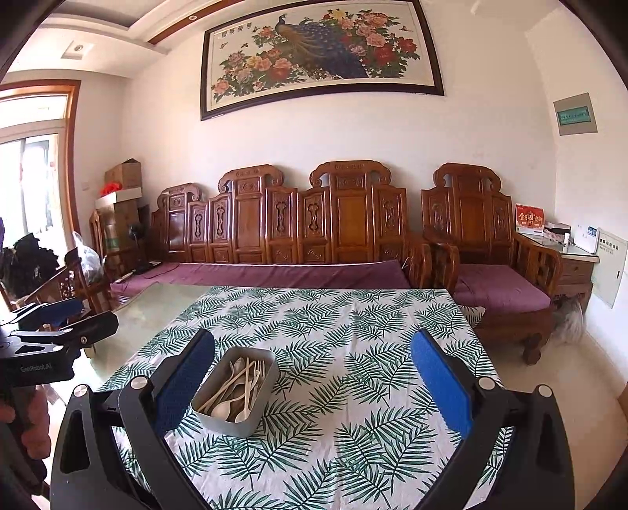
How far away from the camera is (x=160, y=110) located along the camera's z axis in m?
1.574

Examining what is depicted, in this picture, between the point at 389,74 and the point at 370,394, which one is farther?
the point at 389,74

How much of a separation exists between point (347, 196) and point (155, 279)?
56.36 inches

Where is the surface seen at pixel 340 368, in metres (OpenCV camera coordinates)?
(0.064, 0.236, 0.516)

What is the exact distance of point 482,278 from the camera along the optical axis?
1054 mm

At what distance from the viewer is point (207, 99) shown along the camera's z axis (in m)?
1.465

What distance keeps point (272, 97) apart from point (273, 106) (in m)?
0.075

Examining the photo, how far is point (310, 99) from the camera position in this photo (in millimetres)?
1370

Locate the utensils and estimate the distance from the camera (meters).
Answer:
(240,387), 0.458 meters

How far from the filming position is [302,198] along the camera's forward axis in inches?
60.77

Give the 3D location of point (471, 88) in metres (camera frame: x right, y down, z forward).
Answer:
(1.116, -1.236, 1.073)

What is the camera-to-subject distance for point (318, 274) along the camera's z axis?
1.345 m

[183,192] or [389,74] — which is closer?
[389,74]

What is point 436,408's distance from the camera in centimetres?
36.2

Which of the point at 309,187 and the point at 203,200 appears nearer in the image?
the point at 309,187

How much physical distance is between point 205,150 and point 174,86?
2.734ft

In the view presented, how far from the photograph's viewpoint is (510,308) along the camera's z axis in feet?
2.643

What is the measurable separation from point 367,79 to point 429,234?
3.615 ft
